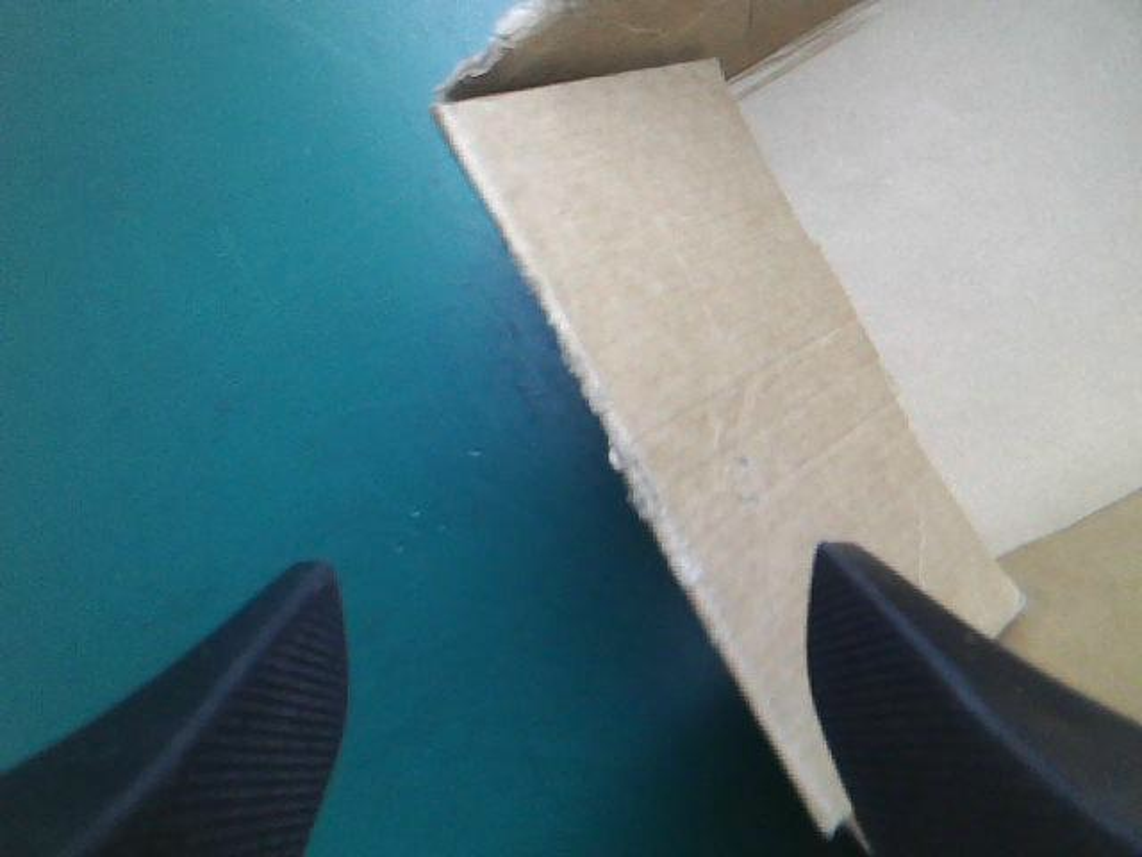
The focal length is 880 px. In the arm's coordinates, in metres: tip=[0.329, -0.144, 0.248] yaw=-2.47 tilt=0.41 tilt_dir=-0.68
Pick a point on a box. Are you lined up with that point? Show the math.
Box: at (823, 236)
Where the gripper would land: (618, 499)
Offset right in the picture ≈ 0.068 m
Offset up in the picture ≈ 0.083 m
Picture right, in the arm's axes = (cos(yaw), sin(yaw)) = (cos(-2.47), sin(-2.47)) = (-0.783, -0.622)
Picture up, in the arm's axes = (-sin(yaw), cos(yaw)) = (0.622, -0.783)
Move = offset right × picture right + offset up × picture up = 0.068 × (-0.783, -0.622) + 0.083 × (0.622, -0.783) = (-0.002, -0.107) m
New position = tip + move = (0.329, -0.144) + (-0.002, -0.107) = (0.327, -0.251) m
Distance to move = √((-0.002)² + (-0.107)²) = 0.107 m
Lined up (within 0.02 m)? 0.107 ≥ 0.02, so no
